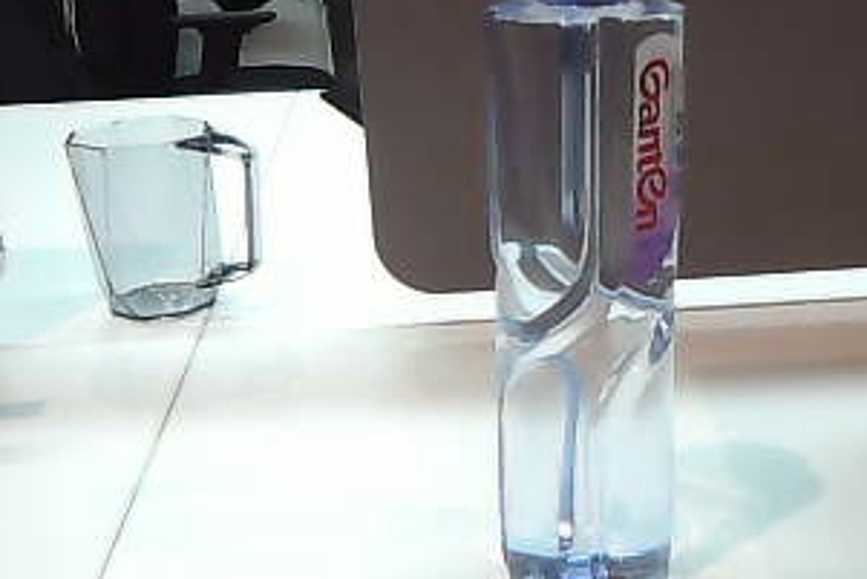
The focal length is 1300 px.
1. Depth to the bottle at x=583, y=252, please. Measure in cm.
41.2 centimeters.
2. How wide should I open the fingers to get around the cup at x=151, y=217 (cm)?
10.0 centimeters.
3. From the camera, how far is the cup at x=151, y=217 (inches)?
28.8 inches.
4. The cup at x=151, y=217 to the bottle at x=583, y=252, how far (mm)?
389 millimeters.
